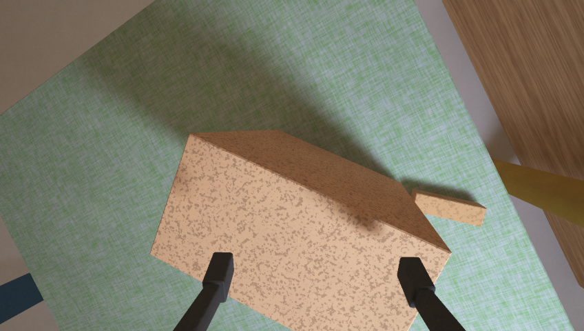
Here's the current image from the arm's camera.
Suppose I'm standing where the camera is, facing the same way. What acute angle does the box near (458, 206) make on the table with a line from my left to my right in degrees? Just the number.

11

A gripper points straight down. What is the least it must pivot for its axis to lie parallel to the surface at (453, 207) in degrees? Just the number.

90

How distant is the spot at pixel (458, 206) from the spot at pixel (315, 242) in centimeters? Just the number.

21

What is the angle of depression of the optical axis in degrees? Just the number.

76

